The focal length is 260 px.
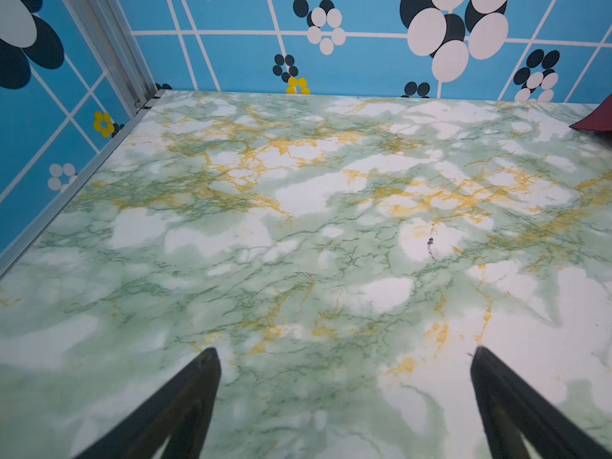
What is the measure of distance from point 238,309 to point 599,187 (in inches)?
15.13

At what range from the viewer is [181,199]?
0.256 metres

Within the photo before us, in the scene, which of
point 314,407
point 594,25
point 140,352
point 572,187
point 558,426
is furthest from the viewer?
point 594,25

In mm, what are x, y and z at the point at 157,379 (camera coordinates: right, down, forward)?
(-85, 81, 169)

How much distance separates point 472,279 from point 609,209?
0.188 metres

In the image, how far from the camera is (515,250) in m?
0.202

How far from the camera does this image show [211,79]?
1.335 ft

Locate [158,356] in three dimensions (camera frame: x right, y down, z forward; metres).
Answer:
(-0.089, 0.072, 0.177)

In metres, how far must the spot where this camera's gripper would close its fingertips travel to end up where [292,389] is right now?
0.080

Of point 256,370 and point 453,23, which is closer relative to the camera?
point 256,370

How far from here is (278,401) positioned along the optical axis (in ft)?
0.515

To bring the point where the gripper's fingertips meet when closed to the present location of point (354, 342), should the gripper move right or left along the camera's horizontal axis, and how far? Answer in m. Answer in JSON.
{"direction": "right", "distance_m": 0.021}

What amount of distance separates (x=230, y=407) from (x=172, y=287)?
0.089 meters

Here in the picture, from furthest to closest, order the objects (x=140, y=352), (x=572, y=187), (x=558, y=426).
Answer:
(x=572, y=187), (x=140, y=352), (x=558, y=426)

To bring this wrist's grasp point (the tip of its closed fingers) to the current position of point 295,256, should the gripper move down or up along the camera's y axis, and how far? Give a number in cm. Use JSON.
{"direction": "up", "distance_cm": 2.6}

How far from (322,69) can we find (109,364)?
15.59 inches

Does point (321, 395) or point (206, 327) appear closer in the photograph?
point (321, 395)

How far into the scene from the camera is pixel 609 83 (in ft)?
1.151

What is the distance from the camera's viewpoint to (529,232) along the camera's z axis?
0.211m

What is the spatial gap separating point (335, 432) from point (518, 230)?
0.715 feet

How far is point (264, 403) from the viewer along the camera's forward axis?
15.7cm

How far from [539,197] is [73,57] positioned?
1.779ft

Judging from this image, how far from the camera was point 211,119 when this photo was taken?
1.111 feet

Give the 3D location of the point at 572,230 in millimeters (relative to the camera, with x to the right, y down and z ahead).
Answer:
(251, 2, 209)

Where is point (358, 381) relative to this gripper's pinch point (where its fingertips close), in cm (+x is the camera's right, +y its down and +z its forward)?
(2.1, 4.1, 6.3)

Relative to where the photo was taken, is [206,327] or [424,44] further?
[424,44]

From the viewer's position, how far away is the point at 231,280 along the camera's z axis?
0.205 m
